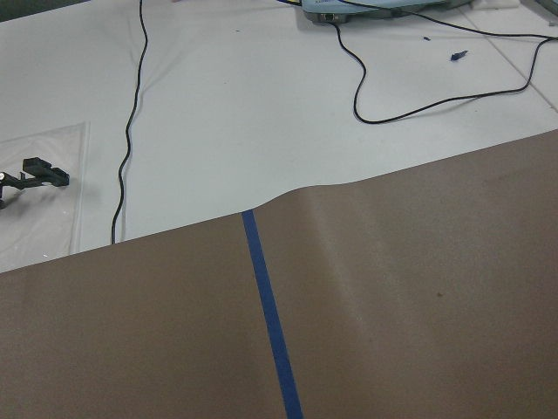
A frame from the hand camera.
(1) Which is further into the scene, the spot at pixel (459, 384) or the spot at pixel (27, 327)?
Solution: the spot at pixel (27, 327)
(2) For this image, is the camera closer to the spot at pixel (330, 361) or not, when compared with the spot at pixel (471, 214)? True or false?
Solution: true
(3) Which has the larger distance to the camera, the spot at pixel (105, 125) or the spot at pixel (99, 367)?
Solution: the spot at pixel (105, 125)
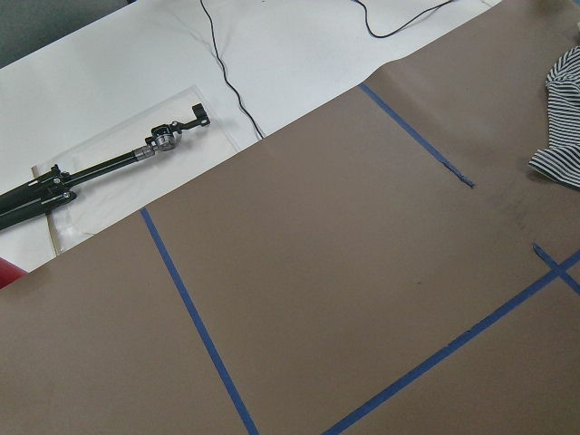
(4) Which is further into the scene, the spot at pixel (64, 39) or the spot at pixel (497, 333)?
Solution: the spot at pixel (64, 39)
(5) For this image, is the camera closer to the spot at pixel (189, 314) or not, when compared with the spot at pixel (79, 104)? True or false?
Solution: true
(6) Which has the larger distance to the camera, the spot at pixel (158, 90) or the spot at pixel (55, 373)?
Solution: the spot at pixel (158, 90)
